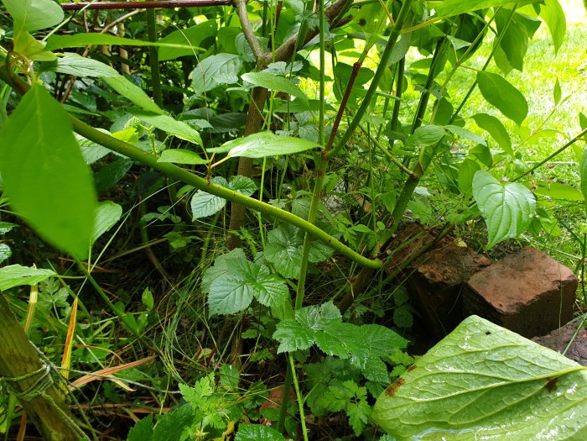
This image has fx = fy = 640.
Could a parallel gripper set to 30 centimetres close around the red brick at (523, 293)?
A) No B) Yes
-> B)
So how far away from us is the red brick at (523, 293) in this picture?
A) 132.0 centimetres B) 84.0 centimetres
-> B)
